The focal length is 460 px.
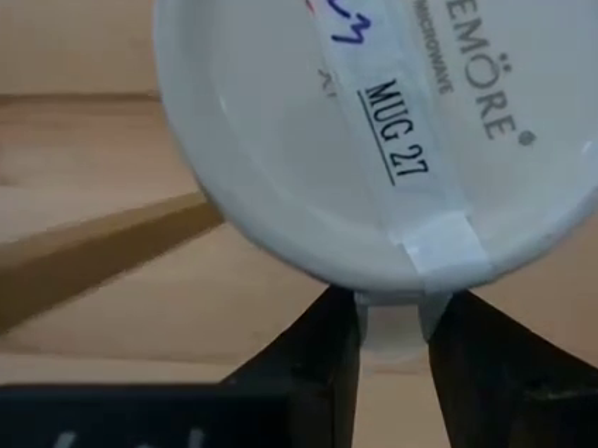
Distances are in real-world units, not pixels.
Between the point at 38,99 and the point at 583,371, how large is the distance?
0.256 m

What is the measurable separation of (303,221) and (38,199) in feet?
0.744

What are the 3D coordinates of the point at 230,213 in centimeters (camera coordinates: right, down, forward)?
(-0.9, -0.1, 6.5)

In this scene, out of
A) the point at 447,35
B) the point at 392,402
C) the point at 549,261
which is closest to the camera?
the point at 447,35

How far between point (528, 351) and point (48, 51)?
0.813ft

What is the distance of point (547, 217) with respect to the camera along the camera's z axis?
0.059 meters

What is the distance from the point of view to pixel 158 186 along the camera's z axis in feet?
0.765

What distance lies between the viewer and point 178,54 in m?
0.064

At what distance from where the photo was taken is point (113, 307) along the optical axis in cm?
25.2

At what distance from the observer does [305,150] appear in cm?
6.4

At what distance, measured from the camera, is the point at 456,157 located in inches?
2.39

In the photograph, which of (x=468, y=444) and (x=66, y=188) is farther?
(x=66, y=188)

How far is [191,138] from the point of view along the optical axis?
0.065 m

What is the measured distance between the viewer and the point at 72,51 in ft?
0.750

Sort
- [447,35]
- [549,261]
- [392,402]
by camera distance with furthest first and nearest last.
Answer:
[392,402]
[549,261]
[447,35]

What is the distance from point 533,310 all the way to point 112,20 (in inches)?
9.48

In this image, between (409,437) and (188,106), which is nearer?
(188,106)

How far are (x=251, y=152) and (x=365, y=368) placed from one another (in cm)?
18.8

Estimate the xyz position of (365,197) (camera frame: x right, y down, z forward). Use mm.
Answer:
(9, -4, 63)

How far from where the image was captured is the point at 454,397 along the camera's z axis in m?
0.078

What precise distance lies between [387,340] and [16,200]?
9.00 inches

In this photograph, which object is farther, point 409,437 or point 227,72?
point 409,437

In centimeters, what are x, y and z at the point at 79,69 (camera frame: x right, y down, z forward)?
(-10.4, -7.4, 23.0)
